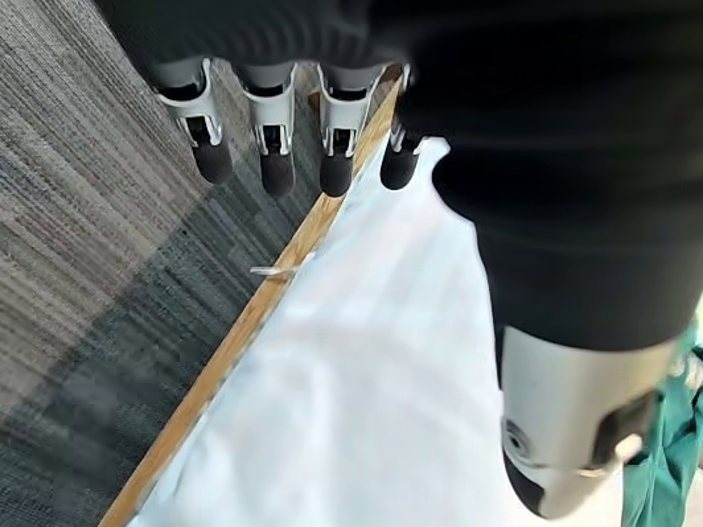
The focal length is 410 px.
Is point (85, 383) less than 20 inches from the camera? Answer: nope
Need the closer of point (136, 300) and point (40, 145) to the camera. Answer: point (40, 145)
Compute the norm of the vector from point (33, 334) to point (311, 292). Answer: roughly 22.8 inches
Let me know the depth of point (279, 491). Answer: roughly 10.0 inches
For this photo, is point (33, 334) or point (311, 292) closer to the camera? Answer: point (311, 292)
What's the range from the camera to point (147, 210)? Answer: roughly 31.9 inches
